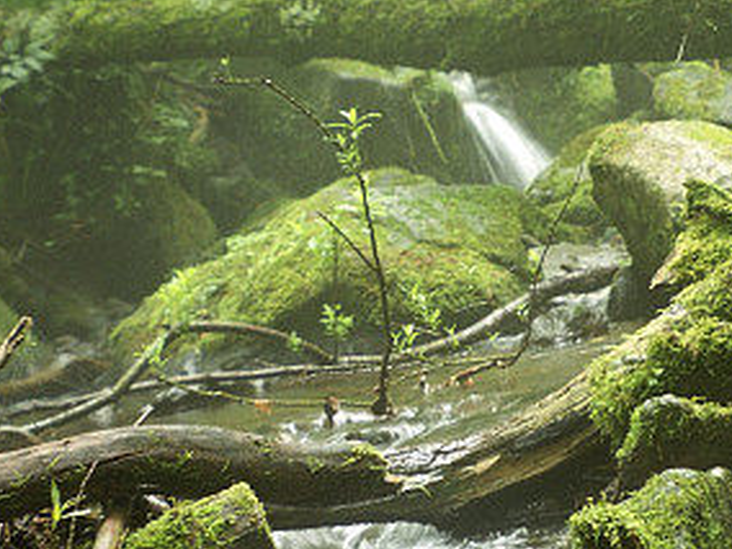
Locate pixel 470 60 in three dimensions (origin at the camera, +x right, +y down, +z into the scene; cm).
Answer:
(97, -193, 880)

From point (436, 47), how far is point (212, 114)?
4.84 metres

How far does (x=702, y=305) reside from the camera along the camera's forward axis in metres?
4.32

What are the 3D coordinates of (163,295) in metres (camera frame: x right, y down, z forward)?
(-1.71, 0.18, 8.86)

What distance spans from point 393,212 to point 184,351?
226cm

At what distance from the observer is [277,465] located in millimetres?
3732

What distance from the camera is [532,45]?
8369 mm

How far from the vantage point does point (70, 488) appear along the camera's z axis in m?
3.22

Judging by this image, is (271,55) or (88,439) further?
(271,55)

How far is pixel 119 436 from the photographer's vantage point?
339cm

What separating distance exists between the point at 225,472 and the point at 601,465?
1.66m

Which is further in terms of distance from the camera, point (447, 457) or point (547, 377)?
point (547, 377)

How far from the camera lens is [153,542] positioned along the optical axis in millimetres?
3125

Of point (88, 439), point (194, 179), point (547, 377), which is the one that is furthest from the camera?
point (194, 179)

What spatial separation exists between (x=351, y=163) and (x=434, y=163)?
7246 mm

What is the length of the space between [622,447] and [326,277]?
4.97 metres

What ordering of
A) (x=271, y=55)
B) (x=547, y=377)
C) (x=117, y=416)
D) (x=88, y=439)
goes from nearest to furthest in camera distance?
(x=88, y=439) < (x=547, y=377) < (x=117, y=416) < (x=271, y=55)

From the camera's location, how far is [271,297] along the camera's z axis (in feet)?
28.3

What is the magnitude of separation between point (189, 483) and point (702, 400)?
80.5 inches

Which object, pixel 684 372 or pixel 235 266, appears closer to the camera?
pixel 684 372

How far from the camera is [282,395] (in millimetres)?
7685

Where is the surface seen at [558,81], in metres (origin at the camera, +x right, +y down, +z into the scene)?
(2.74, -2.72, 13.55)

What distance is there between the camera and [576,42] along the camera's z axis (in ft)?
26.7
